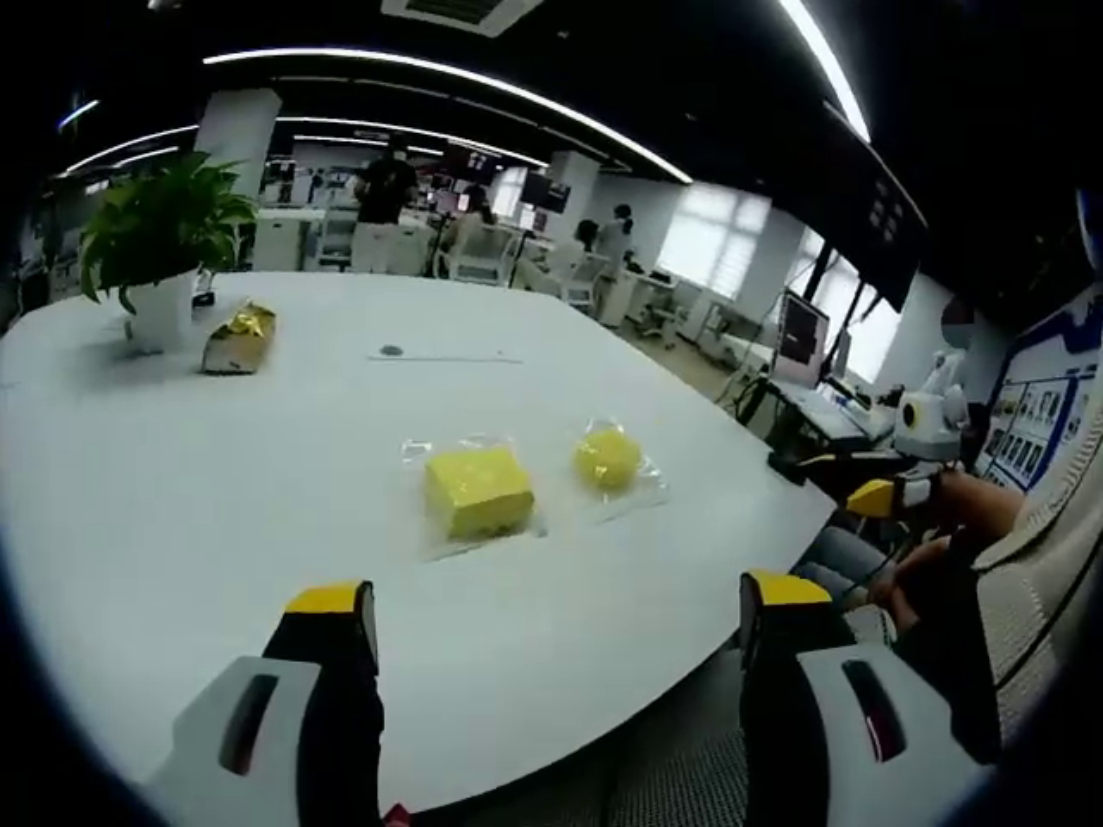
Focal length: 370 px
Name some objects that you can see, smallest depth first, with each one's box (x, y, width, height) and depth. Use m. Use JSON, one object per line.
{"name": "yellow square block", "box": [426, 446, 108, 93], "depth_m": 0.309}
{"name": "yellow ball", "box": [574, 429, 67, 62], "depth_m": 0.427}
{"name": "computer monitor", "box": [772, 291, 57, 97], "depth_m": 0.842}
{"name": "white office chair", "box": [317, 208, 40, 64], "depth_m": 2.356}
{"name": "white office chair", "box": [438, 226, 81, 60], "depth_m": 2.810}
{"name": "computer monitor", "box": [441, 145, 55, 41], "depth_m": 2.824}
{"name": "white office chair", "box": [533, 253, 77, 62], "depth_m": 3.202}
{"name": "computer monitor", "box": [519, 172, 51, 42], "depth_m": 3.358}
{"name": "white office chair", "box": [641, 281, 60, 69], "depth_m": 4.561}

